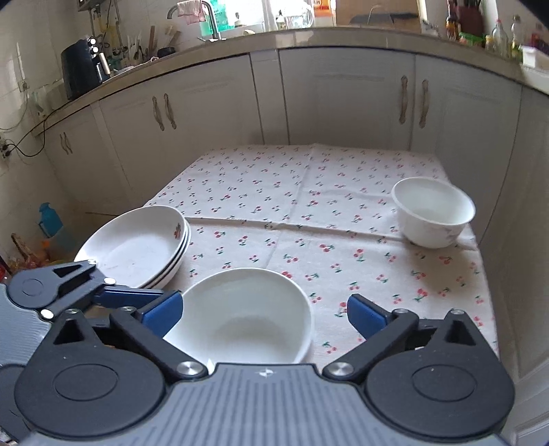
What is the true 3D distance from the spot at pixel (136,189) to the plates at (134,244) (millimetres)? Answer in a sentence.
Taking depth into account, the spot at pixel (136,189) and the plates at (134,244) are 955 millimetres apart.
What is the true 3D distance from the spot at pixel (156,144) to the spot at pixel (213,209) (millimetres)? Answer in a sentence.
Taking depth into account, the spot at pixel (156,144) and the spot at pixel (213,209) are 721 millimetres apart.
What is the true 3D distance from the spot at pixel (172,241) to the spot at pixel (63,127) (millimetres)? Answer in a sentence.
Taking depth into account, the spot at pixel (172,241) and the spot at pixel (63,127) are 1384 millimetres apart.
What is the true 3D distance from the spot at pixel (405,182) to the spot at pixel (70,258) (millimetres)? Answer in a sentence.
Taking depth into account, the spot at pixel (405,182) and the spot at pixel (70,258) are 1799 millimetres apart.
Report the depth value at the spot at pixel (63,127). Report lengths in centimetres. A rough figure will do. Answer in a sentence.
The camera is separated from the spot at pixel (63,127) by 101 centimetres.
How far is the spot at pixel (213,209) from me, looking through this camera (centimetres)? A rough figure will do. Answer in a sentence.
The spot at pixel (213,209) lies at roughly 42 centimetres from the camera.
